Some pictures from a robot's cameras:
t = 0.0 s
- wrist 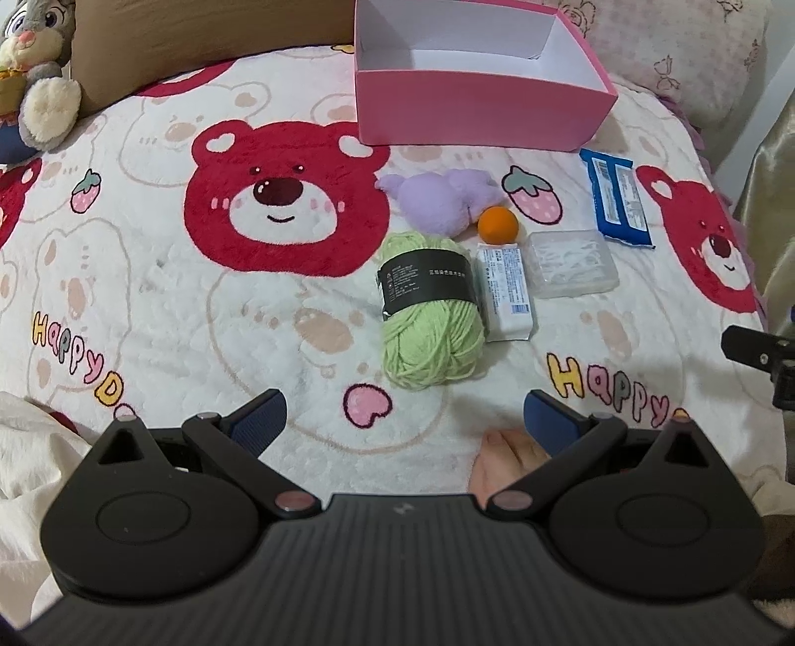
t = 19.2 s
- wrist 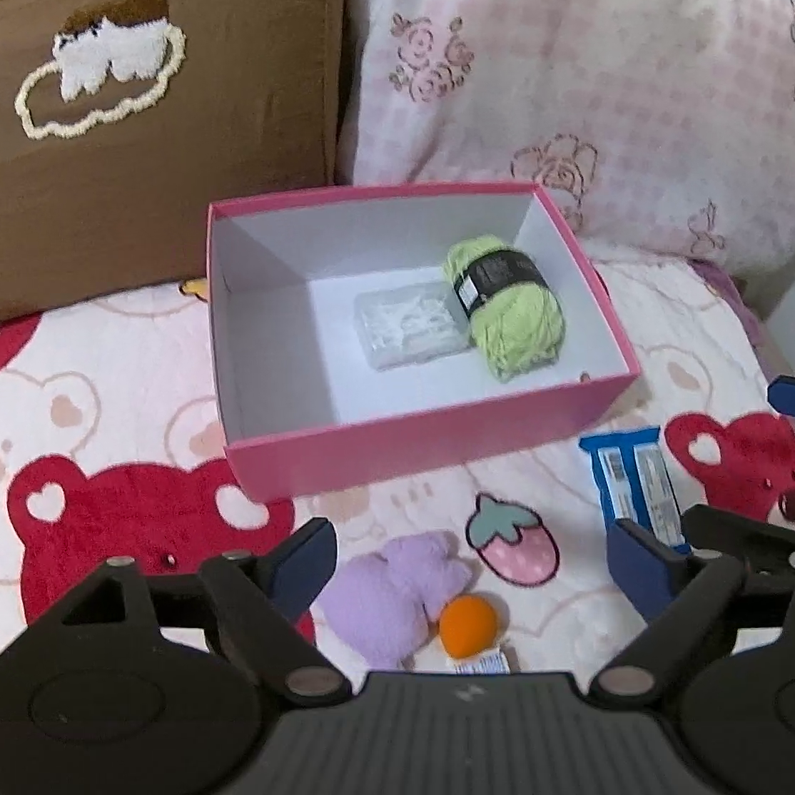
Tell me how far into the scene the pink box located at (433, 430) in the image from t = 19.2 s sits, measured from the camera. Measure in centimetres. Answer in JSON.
{"result_cm": 34.2}
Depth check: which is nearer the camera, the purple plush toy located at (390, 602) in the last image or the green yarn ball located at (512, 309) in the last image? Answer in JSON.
{"result": "purple plush toy"}
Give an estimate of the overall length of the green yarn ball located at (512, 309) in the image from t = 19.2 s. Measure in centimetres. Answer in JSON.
{"result_cm": 12.3}
